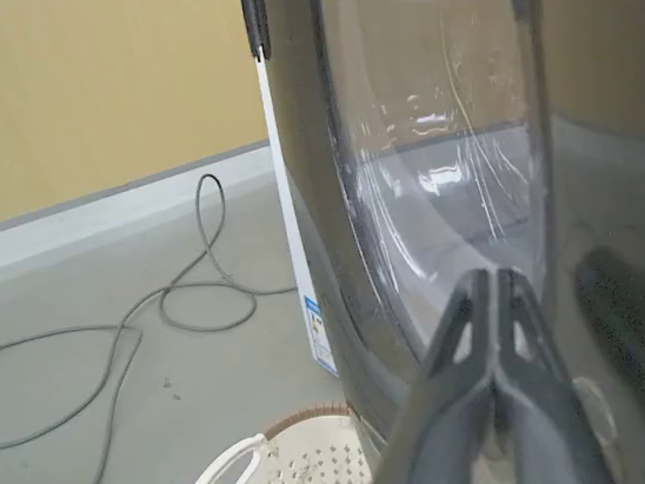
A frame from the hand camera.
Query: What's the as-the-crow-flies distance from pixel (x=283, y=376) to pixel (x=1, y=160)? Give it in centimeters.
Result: About 57.6 cm
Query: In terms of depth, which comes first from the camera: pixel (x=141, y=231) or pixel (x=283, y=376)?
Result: Pixel (x=283, y=376)
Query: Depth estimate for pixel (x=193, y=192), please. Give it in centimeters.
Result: About 123.5 cm
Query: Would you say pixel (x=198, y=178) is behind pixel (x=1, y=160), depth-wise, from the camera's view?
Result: Yes
